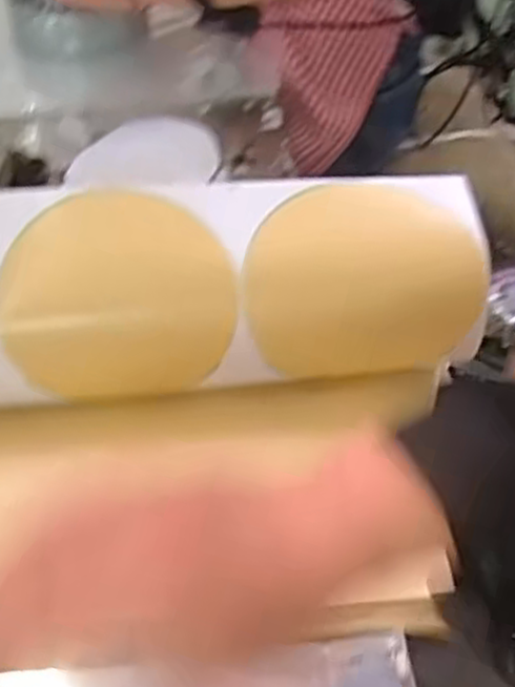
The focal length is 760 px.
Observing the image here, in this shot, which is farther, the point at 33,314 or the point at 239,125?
the point at 239,125

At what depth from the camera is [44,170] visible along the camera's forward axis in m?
0.76

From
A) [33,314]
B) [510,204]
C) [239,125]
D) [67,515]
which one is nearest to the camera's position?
[67,515]

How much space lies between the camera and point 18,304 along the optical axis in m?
0.49

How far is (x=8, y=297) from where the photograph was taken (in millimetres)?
485

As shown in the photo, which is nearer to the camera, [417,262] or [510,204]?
[417,262]

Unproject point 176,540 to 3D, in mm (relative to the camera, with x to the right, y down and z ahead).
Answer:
(-31, 73, 274)

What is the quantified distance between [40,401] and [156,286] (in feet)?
0.37

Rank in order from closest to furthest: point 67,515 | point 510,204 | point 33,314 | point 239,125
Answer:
point 67,515, point 33,314, point 239,125, point 510,204

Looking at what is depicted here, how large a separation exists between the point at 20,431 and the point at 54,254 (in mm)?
122

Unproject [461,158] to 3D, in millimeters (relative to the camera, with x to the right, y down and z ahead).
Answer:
(271, -248, 1085)

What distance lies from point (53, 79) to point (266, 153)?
337mm

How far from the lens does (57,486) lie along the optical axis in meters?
0.46

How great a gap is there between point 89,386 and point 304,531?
274mm

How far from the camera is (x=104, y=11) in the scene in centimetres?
89.2

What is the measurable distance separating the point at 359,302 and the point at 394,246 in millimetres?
43

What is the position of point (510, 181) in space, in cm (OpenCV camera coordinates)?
(33.8, -21.8, 109.8)

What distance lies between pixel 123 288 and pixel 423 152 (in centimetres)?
67.6

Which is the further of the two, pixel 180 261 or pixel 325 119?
pixel 325 119

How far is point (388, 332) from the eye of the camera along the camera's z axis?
1.747 feet

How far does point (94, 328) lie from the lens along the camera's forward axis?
20.18 inches

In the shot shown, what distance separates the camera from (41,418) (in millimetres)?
510

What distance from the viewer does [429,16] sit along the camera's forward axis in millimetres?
895
